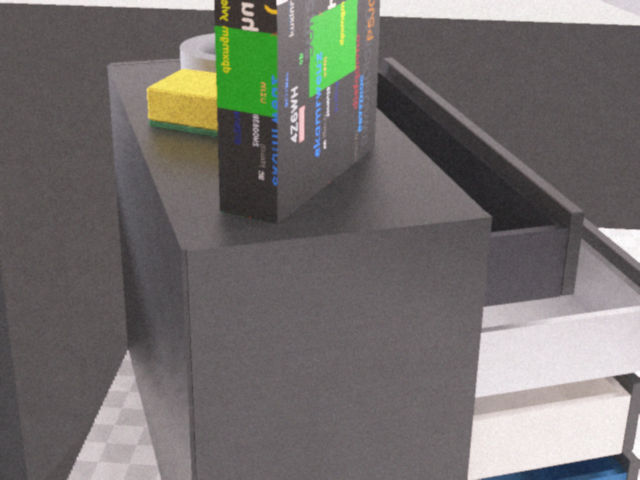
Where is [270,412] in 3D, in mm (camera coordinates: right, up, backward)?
(-40, -140, -877)

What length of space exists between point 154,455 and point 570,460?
450 millimetres

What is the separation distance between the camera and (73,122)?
411.1 centimetres

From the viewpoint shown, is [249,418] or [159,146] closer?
[249,418]

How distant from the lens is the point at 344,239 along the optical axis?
2.717 feet

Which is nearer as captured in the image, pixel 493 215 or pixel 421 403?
pixel 421 403

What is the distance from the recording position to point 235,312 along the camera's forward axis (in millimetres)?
828

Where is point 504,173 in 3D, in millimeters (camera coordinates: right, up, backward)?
(173, 62, -1011)

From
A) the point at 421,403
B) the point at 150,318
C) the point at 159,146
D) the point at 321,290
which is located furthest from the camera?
the point at 150,318

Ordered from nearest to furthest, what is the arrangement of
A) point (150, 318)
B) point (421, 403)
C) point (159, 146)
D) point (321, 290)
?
point (321, 290), point (421, 403), point (159, 146), point (150, 318)

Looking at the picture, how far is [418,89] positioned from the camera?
1.202 meters

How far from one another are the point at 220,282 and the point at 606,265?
421 millimetres

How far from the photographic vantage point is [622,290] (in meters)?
1.018

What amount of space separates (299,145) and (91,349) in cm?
189.7

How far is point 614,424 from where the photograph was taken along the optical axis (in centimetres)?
101.5

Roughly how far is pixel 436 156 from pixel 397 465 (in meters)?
0.359

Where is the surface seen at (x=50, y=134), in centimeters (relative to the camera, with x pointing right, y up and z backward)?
(-99.6, 39.0, -398.8)

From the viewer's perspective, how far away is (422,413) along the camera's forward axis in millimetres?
923

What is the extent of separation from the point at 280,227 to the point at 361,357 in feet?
0.431

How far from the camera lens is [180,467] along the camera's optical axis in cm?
95.7

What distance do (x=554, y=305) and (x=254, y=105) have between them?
444 mm

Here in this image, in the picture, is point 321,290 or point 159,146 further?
point 159,146

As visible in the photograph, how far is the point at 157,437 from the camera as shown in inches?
44.55
